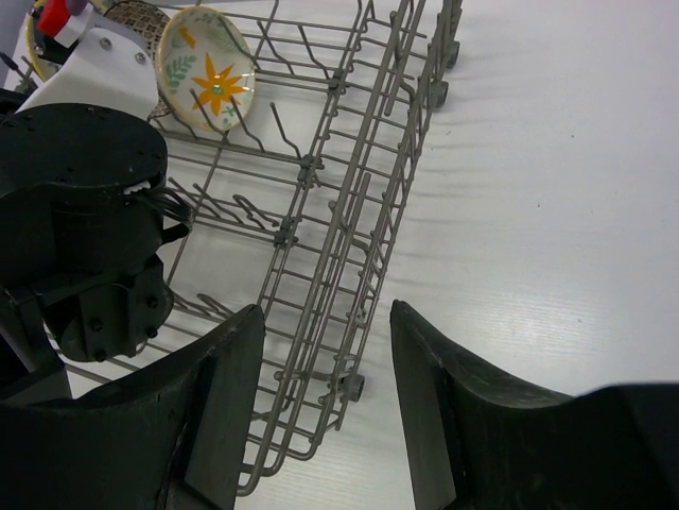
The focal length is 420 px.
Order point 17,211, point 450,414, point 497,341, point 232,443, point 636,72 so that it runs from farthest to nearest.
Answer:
1. point 636,72
2. point 497,341
3. point 17,211
4. point 232,443
5. point 450,414

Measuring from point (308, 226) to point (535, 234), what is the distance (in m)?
0.23

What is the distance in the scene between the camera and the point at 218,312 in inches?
17.15

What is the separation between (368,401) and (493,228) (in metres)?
0.22

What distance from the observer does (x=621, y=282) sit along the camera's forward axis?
40.1cm

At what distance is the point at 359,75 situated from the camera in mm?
480

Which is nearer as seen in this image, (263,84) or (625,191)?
(625,191)

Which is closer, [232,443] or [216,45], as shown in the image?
[232,443]

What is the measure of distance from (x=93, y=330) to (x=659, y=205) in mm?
489

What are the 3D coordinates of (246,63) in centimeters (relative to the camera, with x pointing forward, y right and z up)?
(47.4, -10.8, 22.1)

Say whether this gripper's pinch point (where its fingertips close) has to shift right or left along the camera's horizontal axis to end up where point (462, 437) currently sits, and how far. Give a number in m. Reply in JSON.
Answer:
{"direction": "right", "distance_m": 0.023}

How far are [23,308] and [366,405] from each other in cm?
32.3

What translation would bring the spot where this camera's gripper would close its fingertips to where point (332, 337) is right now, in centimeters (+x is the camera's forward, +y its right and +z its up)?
(27.1, -0.4, -6.0)

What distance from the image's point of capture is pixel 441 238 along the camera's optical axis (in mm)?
442

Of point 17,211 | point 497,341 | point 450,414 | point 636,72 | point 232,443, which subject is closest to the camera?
point 450,414

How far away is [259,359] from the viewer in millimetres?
138

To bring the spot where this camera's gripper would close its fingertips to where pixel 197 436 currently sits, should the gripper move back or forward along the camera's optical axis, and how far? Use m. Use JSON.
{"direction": "back", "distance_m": 0.070}

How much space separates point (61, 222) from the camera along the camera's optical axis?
0.498 feet

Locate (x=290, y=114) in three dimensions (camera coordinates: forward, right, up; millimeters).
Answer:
(487, -60, 167)

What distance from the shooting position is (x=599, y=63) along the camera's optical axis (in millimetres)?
452

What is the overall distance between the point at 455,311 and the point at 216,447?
361mm

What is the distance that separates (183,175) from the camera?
488 mm

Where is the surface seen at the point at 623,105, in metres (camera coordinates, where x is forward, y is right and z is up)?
(0.437, 0.297, 0.161)

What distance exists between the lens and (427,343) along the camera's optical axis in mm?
103

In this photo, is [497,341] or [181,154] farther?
[181,154]

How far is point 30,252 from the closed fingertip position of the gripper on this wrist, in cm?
11.3

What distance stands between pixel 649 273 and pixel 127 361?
547mm
